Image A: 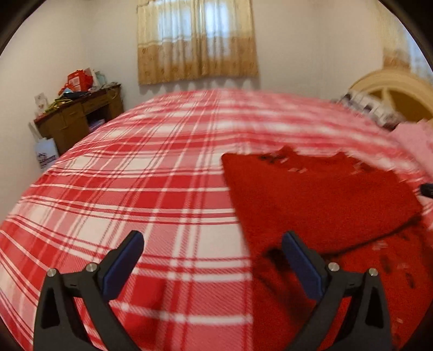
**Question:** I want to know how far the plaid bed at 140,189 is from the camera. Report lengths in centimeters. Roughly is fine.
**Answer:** 24

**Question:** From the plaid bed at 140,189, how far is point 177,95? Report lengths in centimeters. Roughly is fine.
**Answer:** 95

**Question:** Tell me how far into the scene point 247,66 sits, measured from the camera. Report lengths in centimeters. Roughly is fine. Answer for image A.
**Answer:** 164

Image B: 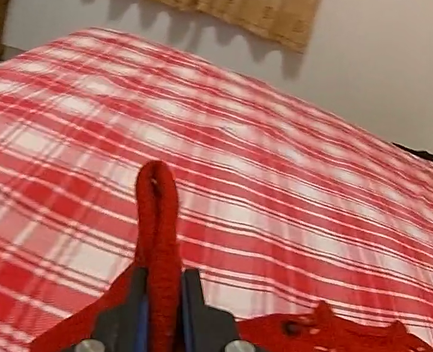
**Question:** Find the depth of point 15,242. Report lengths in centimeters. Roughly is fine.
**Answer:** 34

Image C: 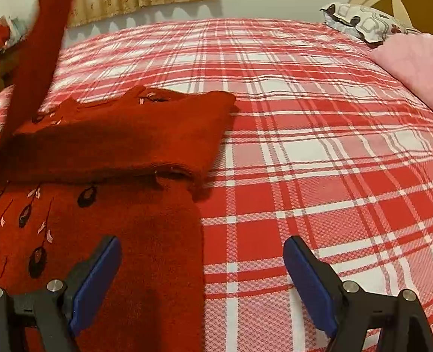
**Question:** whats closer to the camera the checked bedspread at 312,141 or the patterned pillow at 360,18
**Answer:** checked bedspread

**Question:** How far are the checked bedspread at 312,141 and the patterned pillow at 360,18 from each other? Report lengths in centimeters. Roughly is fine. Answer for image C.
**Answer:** 91

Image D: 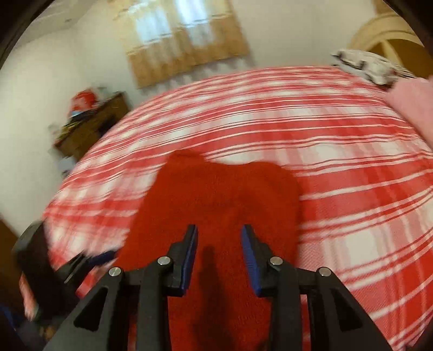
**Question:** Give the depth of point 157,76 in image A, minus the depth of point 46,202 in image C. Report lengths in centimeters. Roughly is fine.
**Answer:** 155

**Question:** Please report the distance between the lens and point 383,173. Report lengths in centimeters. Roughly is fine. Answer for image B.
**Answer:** 106

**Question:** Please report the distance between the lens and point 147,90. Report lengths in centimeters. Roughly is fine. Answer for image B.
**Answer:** 84

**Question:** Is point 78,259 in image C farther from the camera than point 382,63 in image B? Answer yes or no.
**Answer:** No.

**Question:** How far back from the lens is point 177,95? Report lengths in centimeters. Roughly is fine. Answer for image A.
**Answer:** 99

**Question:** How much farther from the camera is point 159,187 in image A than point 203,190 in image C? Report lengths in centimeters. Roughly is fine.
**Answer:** 4

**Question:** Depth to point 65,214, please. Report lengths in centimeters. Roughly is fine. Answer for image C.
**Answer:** 18

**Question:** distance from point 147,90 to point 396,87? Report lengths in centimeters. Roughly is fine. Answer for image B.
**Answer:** 192

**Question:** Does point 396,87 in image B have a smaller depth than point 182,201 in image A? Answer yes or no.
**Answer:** No.

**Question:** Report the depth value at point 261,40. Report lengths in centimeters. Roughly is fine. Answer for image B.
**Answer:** 206

